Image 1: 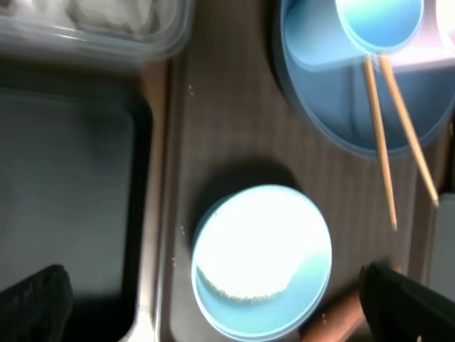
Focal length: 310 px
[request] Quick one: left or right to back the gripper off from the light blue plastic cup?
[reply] left
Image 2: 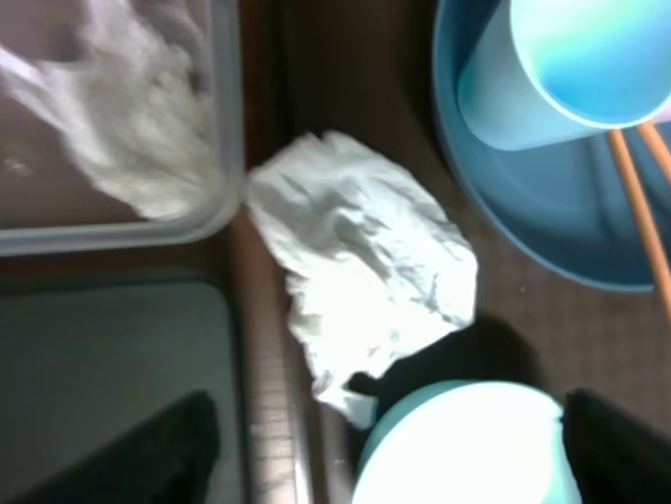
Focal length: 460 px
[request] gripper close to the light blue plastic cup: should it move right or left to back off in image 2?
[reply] left
